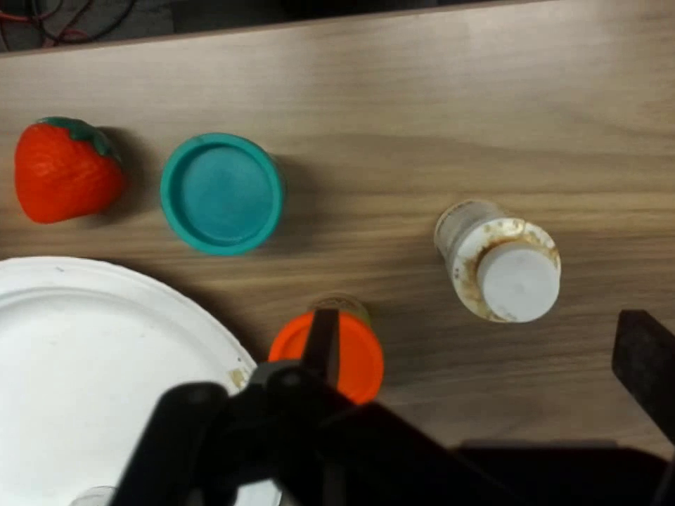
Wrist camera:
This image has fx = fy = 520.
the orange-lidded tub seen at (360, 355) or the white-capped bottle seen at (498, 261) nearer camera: The white-capped bottle
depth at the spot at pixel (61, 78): 27.1 centimetres
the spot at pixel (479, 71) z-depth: 25.0 centimetres
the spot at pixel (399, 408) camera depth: 29.1 centimetres
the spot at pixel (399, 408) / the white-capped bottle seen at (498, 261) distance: 14.8 centimetres
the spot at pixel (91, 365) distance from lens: 30.1 centimetres
